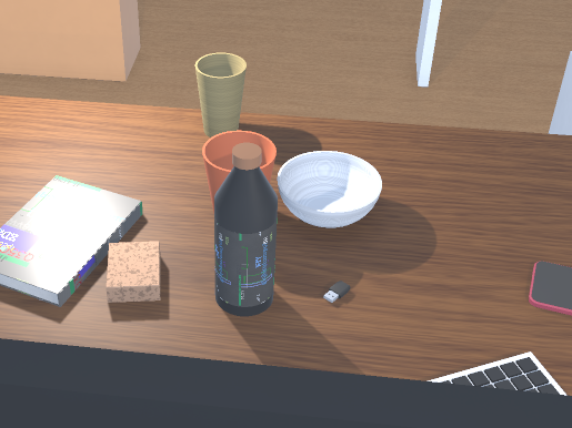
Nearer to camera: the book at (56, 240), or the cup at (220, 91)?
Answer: The book is closer to the camera.
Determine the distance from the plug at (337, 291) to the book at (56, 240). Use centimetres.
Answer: Looks like 34.0 cm.
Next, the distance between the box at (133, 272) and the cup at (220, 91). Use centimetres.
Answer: Best guess: 32.2 cm.
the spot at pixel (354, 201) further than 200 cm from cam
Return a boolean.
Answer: False
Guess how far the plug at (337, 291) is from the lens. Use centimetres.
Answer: Estimated at 103.3 cm.
